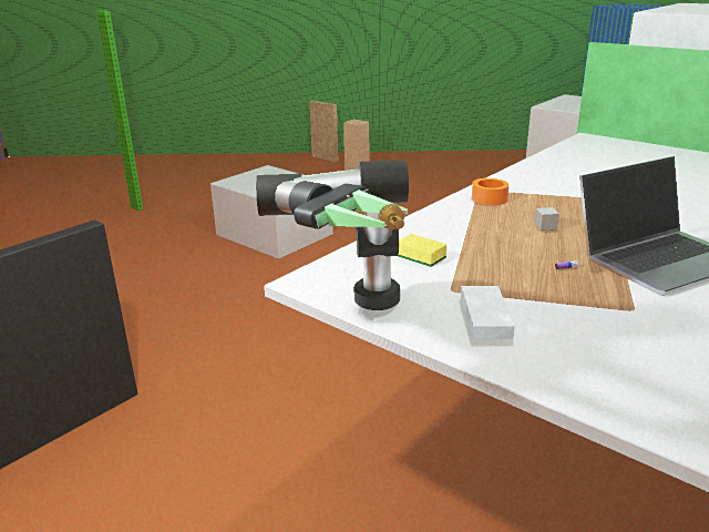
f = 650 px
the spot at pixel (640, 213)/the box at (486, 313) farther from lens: the spot at pixel (640, 213)
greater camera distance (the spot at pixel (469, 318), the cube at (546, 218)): the cube at (546, 218)
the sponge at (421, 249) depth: 5.0 feet
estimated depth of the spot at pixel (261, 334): 8.4 feet
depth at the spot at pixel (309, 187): 3.6 feet
